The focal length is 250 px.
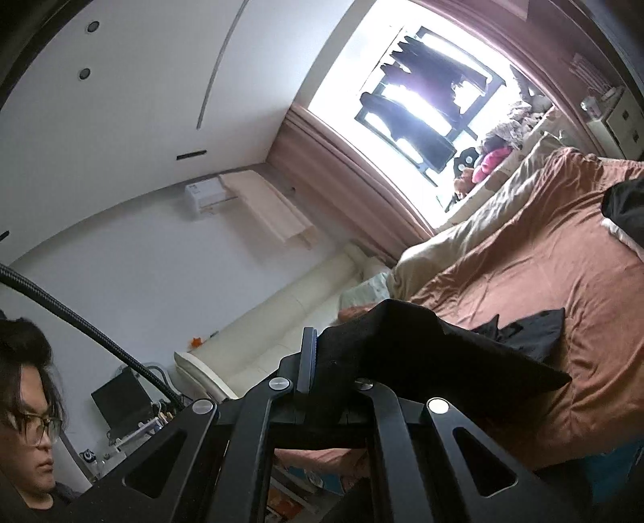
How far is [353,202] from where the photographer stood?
6.768ft

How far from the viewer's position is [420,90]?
1.635 meters

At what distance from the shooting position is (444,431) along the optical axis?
0.059 meters

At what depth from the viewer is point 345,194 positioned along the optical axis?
2.070 m

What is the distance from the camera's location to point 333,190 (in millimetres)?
2104

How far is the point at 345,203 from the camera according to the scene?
210.5 centimetres

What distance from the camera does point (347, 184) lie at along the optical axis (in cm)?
201.6

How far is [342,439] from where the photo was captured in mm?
76

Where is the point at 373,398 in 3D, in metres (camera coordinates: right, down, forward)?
(0.020, 0.045, 0.080)

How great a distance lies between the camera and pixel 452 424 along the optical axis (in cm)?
6.1

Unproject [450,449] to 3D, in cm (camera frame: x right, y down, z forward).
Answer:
(3.8, 5.2, 5.2)
